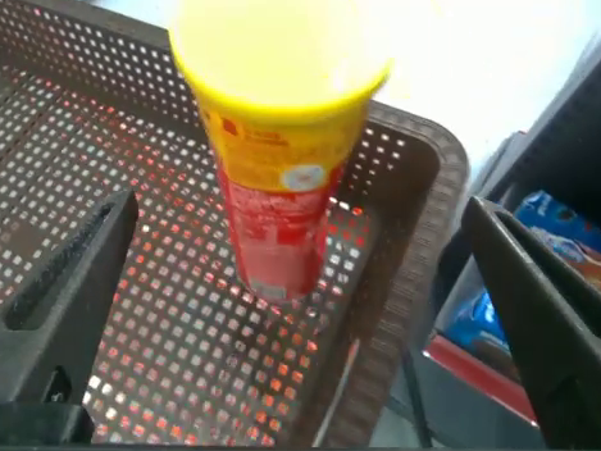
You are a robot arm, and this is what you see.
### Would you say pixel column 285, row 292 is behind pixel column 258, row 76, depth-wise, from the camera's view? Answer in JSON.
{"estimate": true}

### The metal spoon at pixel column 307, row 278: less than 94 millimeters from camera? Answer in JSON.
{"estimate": null}

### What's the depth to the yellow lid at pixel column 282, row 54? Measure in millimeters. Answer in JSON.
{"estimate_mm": 122}

